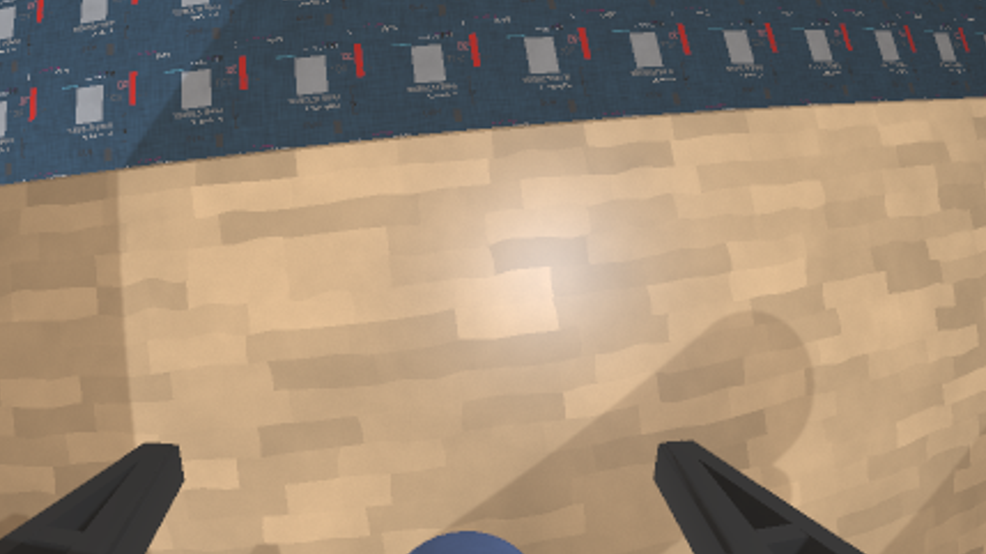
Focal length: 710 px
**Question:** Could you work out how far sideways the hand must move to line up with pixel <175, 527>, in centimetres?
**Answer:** Left: 11 cm

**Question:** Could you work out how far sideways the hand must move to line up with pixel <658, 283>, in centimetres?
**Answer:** Right: 11 cm

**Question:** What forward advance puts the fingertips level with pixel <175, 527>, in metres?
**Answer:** 0.16 m

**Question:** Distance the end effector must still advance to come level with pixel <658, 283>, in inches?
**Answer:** 8 in

